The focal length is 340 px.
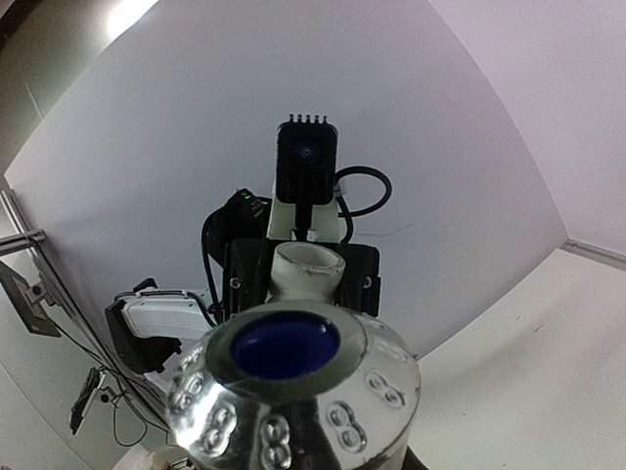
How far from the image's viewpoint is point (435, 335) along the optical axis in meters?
0.678

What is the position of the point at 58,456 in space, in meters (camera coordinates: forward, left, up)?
(1.093, 1.217, -1.086)

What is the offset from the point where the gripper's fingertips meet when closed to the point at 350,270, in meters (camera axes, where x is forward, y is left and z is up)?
(0.089, -0.022, 0.032)

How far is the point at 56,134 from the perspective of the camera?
2.010 feet

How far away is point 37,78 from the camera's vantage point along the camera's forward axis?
0.901 m

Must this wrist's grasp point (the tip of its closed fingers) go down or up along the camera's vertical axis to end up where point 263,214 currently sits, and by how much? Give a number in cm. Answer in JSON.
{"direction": "up", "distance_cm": 6.9}

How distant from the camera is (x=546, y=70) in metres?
0.408

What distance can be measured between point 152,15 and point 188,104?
9.40 inches

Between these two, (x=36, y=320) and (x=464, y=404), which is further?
(x=36, y=320)

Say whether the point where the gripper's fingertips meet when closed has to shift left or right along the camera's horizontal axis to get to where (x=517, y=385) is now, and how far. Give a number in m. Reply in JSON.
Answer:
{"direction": "right", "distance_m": 0.330}

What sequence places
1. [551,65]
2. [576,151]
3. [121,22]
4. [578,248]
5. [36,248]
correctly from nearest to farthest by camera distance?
[551,65] → [576,151] → [578,248] → [36,248] → [121,22]

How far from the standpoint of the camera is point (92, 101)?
60.0 centimetres

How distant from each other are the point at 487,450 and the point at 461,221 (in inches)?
17.16

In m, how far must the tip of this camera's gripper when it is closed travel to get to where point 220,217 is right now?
0.218

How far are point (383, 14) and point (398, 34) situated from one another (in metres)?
0.053

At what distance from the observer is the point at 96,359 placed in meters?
0.810

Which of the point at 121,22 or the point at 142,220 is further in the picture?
the point at 121,22

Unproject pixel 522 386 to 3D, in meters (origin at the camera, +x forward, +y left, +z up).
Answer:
(0.413, -0.336, -0.233)

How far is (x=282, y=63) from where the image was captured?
1.930 feet

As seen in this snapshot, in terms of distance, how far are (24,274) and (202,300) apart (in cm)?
67.3

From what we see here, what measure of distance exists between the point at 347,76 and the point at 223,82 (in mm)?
239

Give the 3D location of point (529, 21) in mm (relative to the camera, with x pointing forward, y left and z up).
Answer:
(365, -344, 329)

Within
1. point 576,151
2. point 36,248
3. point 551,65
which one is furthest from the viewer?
point 36,248

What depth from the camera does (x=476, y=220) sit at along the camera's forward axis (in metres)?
0.637

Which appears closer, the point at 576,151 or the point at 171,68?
the point at 576,151

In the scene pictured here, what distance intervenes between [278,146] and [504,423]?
48.3 cm

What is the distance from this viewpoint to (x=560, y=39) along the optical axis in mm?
335
